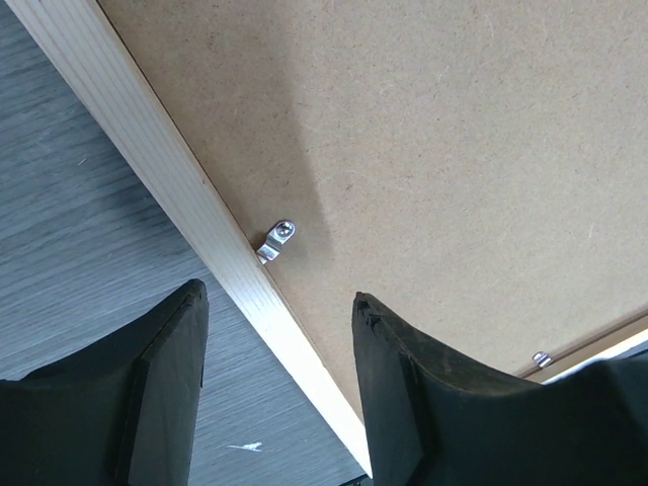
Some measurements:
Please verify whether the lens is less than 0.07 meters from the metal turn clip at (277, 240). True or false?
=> false
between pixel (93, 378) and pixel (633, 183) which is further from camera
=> I think pixel (633, 183).
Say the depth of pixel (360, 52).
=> Looks like 0.135 meters.
